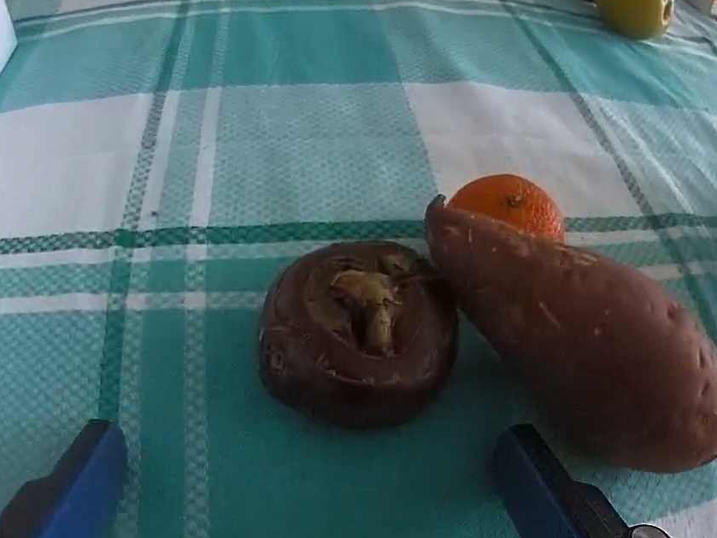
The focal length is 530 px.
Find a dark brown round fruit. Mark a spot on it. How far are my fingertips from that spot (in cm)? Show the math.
Where the fingertips would meet: at (306, 423), depth: about 13.1 cm
Dark brown round fruit: at (358, 319), depth: about 10.8 cm
Forward = object depth - fingertip depth = 10.8 - 13.1 = -2.3 cm
Right of the fingertips: about 1.1 cm
Down from the fingertips: about -2.8 cm
Total distance = sqrt(forward^2 + right^2 + down^2) = sqrt((-2.3)^2 + 1.1^2 + (-2.8)^2) = 3.8 cm
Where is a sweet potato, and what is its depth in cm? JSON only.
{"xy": [624, 374], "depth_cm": 9.5}
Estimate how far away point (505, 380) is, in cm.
12.6
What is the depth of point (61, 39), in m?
0.229
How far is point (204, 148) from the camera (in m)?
0.176
